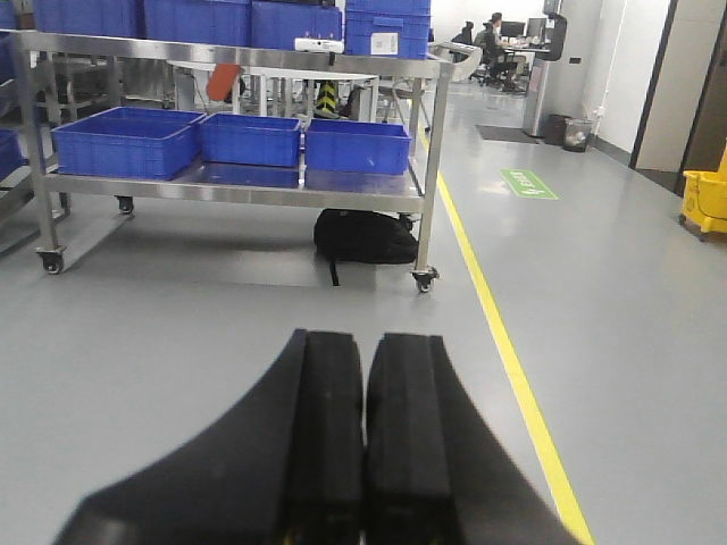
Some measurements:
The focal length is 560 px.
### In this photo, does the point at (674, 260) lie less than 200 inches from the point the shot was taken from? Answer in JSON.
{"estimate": true}

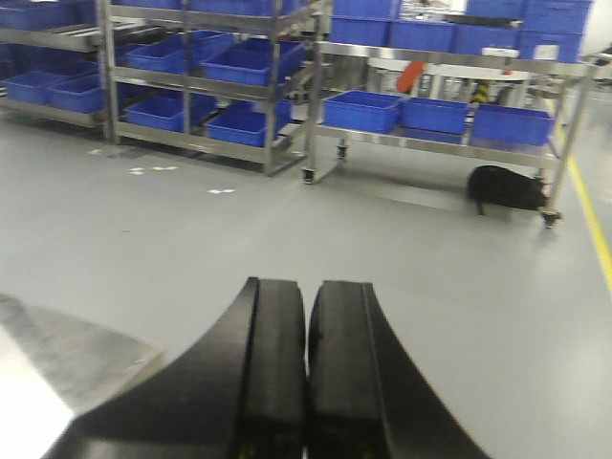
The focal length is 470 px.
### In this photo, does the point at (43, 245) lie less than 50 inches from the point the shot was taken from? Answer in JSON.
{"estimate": false}

